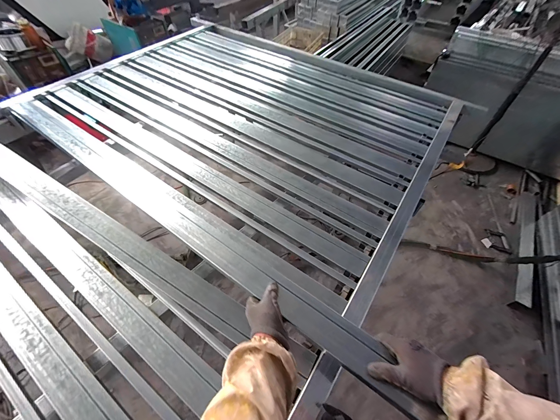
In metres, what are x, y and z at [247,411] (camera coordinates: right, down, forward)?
(-0.043, 0.268, 0.332)

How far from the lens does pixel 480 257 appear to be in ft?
5.566

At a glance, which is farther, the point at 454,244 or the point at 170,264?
the point at 454,244

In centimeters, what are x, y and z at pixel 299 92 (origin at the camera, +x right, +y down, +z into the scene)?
(11.2, -67.8, 144.4)

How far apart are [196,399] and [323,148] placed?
0.966m

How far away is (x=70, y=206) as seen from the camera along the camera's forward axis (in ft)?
2.452

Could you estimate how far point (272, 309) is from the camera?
0.465 meters

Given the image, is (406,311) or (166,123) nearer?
(166,123)

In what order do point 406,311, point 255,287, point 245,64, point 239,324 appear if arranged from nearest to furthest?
point 255,287 < point 239,324 < point 406,311 < point 245,64

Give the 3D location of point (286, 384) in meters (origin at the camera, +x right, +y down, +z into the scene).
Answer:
(0.011, 0.276, 0.396)

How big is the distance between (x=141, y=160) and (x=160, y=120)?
0.282 meters

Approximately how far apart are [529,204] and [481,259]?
89.9 cm

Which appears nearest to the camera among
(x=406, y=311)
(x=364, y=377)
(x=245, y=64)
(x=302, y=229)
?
(x=364, y=377)

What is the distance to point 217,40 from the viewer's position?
194.1 cm

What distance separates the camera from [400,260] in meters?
1.649

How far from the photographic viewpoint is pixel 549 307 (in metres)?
1.493

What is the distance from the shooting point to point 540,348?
137.6 centimetres

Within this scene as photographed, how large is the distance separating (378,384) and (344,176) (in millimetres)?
748

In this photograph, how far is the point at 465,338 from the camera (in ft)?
4.505

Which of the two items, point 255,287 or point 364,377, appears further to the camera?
point 255,287

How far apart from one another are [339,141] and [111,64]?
1.557m

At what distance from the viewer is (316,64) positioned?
1867 millimetres

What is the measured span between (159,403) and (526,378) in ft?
5.969
